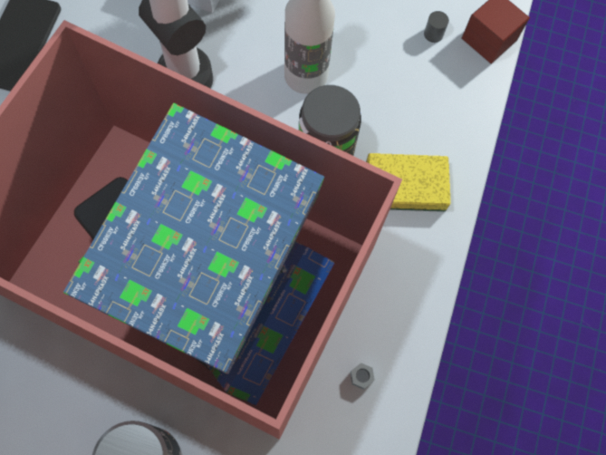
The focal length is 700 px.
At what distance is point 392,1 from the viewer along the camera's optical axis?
1006 millimetres

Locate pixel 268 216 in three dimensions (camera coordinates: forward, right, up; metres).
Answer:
(0.657, -0.032, 0.011)

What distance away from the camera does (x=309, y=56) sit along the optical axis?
34.11 inches

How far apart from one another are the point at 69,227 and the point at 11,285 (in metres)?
0.25

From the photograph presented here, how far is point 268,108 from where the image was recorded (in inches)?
37.18

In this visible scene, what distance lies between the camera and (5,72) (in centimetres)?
94.0

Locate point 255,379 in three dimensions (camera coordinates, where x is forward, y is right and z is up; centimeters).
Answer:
(73.9, -4.9, -15.9)

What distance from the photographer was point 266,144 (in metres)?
0.74

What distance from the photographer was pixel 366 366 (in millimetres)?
823

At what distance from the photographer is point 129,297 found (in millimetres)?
632

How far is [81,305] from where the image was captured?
84.7 cm

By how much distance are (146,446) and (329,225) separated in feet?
1.11

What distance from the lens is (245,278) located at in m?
0.64

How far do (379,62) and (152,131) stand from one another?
326 millimetres

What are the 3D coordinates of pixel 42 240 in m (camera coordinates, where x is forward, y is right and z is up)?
(0.872, -0.320, -0.016)

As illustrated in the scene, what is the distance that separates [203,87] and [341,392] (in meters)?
0.38
